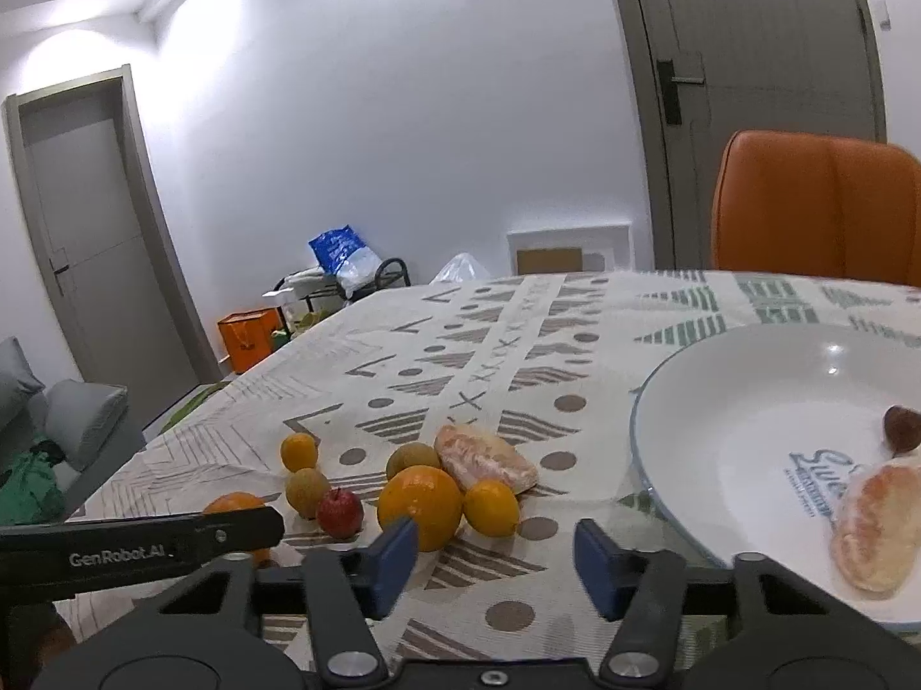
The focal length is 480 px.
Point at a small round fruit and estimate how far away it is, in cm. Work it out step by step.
Pixel: (425, 493)
Opposite edges: (387, 483), (457, 526)
Size in pixels = sqrt((457 - 387)^2 + (526 - 483)^2) = 82 px
Physical size: about 3.6 cm
Depth = focal length * physical size / size in pixels = 480 * 3.6 / 82 = 21.1 cm
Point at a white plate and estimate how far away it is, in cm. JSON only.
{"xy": [746, 429], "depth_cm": 22.3}
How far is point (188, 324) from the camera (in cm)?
229.1
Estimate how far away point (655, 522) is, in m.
0.194
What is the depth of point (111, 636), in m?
0.049
